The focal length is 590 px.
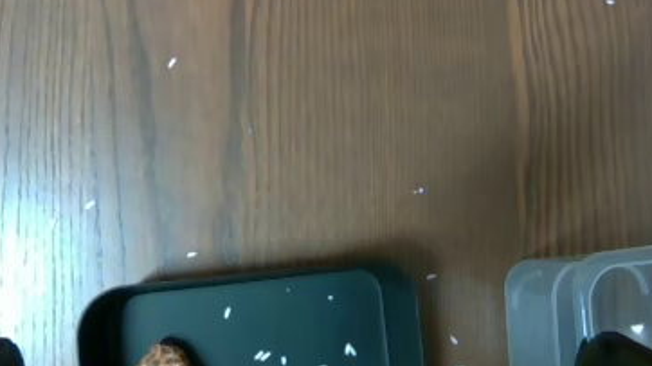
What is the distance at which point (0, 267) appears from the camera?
13.16 inches

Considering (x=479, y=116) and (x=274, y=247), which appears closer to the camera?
(x=274, y=247)

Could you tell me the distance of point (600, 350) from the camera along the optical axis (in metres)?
0.092

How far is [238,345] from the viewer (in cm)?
35.5

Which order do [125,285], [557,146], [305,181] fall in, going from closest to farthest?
1. [125,285]
2. [305,181]
3. [557,146]

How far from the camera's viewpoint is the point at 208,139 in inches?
14.30

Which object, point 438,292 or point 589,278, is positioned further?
point 438,292

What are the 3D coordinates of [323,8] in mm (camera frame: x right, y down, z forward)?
(-2, -116, 383)

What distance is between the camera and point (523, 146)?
0.406 m

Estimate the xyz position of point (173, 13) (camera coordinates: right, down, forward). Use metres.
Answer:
(-0.097, -0.108, 0.364)

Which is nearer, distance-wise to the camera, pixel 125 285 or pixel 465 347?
pixel 125 285

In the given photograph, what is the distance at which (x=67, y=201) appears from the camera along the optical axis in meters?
0.344

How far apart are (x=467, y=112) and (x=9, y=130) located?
29.1cm

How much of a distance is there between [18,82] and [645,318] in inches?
16.82

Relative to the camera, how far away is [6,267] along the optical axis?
33.5cm

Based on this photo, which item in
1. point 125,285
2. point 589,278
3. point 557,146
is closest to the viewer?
point 589,278

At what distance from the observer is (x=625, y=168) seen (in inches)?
16.56

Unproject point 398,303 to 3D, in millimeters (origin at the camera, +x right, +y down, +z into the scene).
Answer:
(46, 76, 378)

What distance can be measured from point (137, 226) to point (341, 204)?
127 mm

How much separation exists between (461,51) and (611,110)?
11.9cm

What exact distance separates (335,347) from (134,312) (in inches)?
4.89

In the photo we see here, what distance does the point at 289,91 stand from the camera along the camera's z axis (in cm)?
37.6

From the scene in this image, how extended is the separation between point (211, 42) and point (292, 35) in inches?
2.07
